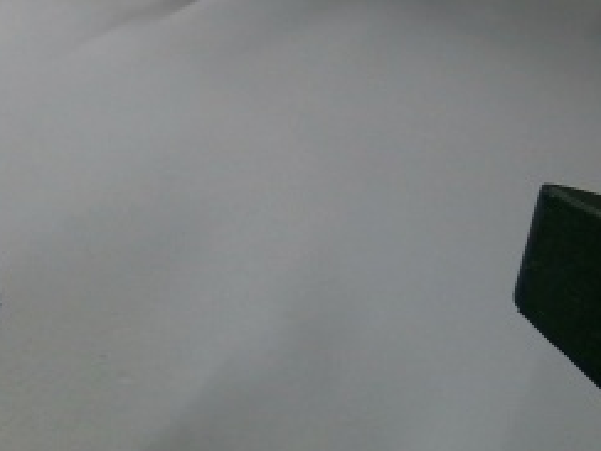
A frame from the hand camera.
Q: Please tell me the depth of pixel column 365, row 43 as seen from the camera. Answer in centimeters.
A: 29.9
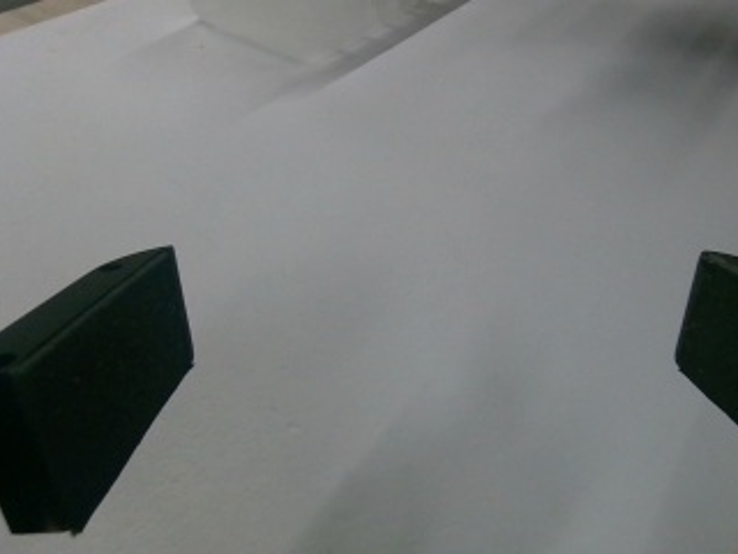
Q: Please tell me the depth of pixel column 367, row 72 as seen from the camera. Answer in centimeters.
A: 31.1
